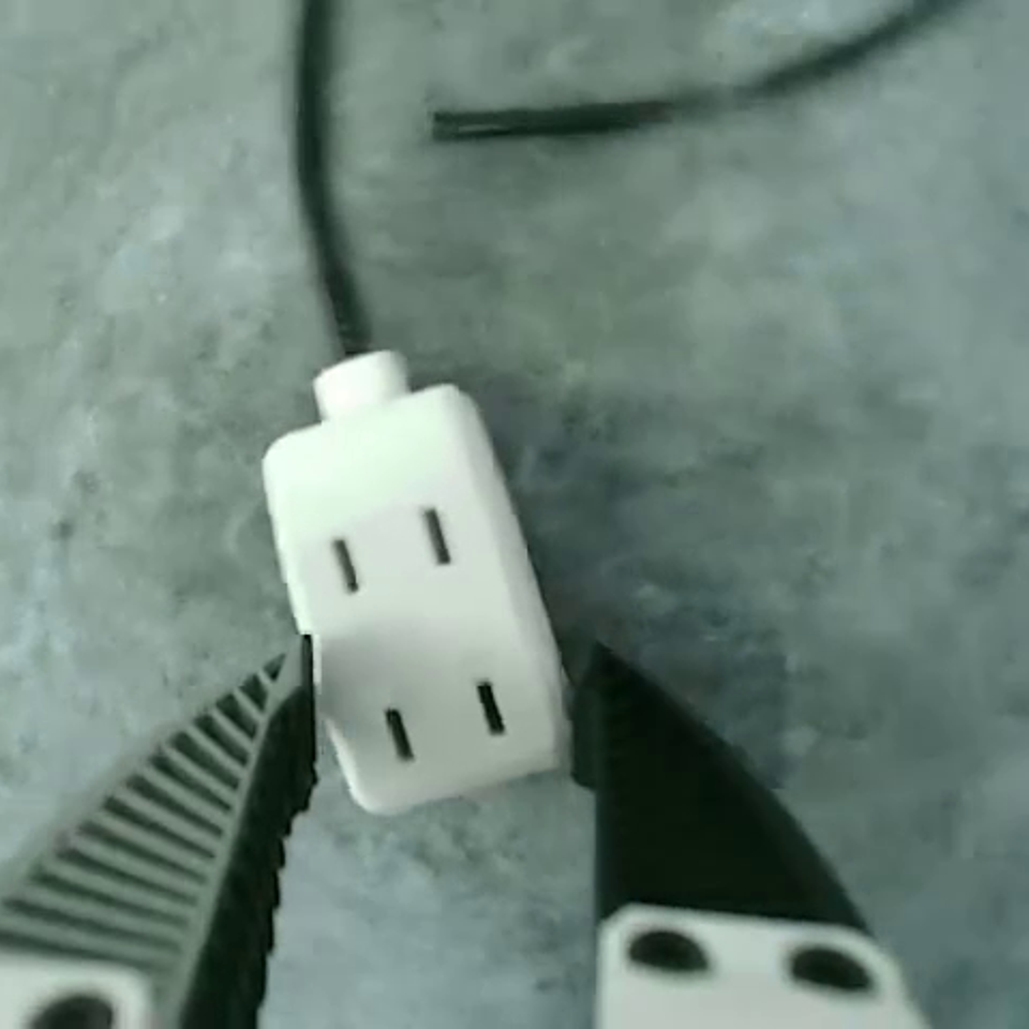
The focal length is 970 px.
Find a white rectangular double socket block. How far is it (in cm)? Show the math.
Location: (408, 573)
Edges: (347, 360), (470, 791)
Size in pixels = √((470 - 347)² + (791 - 360)²) = 448 px
Actual size ≈ 5.4 cm
Distance from the camera = focal length × actual size / size in pixels = 970 × 5.4 / 448 = 11.7 cm
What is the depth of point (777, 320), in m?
0.131
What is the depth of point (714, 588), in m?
0.132
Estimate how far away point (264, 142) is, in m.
0.142
